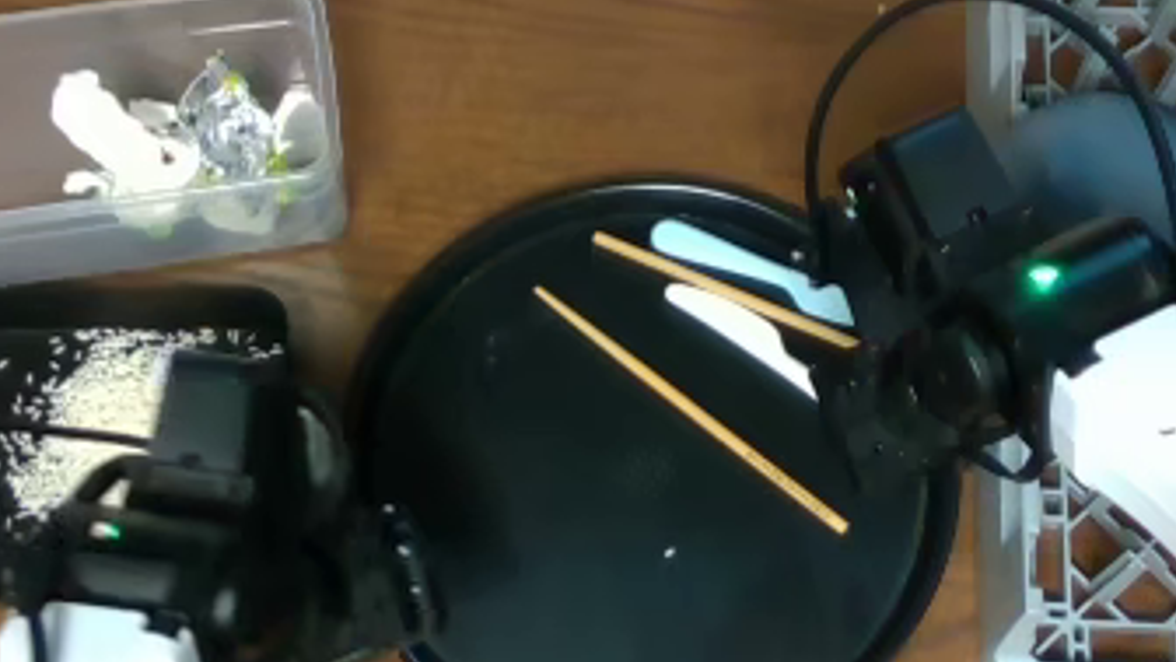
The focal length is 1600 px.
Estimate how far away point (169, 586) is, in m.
0.561
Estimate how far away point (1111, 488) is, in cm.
55.2
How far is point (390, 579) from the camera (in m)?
0.734
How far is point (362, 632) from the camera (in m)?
0.733
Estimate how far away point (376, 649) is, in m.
0.729
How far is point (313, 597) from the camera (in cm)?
70.4
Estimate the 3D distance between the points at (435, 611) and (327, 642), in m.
0.053
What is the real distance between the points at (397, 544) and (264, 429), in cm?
12.7
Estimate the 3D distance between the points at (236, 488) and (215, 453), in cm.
1.7
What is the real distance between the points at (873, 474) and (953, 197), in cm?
15.4
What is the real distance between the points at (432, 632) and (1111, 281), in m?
0.353
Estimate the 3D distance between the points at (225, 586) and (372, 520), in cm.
16.5
